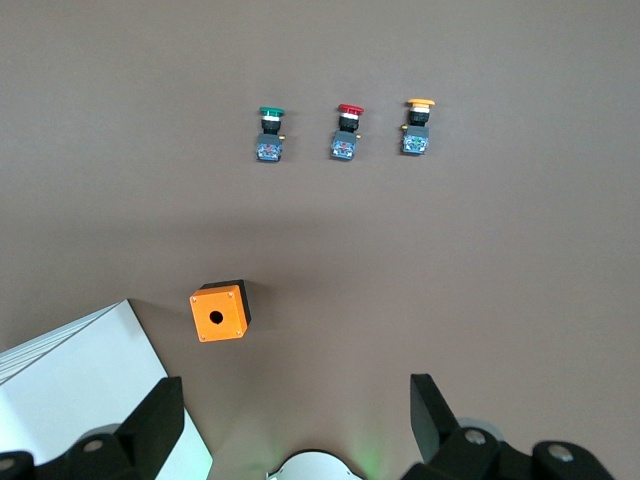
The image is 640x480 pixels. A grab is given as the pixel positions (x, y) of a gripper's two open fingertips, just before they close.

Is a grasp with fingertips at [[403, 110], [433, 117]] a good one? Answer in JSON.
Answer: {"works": true}

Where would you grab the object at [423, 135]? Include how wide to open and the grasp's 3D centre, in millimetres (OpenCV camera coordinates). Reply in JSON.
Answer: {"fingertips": [[398, 125], [433, 129]], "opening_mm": 53, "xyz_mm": [140, -172, 580]}

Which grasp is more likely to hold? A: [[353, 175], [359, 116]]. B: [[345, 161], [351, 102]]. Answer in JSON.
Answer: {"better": "B", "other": "finger_hits_object"}

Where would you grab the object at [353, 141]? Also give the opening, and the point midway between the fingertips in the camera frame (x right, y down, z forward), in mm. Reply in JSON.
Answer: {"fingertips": [[329, 128], [364, 136]], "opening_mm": 54, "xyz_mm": [37, -165, 587]}

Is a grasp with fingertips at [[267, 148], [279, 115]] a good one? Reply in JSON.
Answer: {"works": false, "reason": "too_narrow"}

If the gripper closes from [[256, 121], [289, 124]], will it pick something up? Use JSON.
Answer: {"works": true}

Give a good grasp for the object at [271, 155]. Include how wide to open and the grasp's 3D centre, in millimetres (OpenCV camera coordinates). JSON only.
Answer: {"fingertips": [[255, 132], [290, 137]], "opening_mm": 55, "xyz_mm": [-76, -163, 593]}

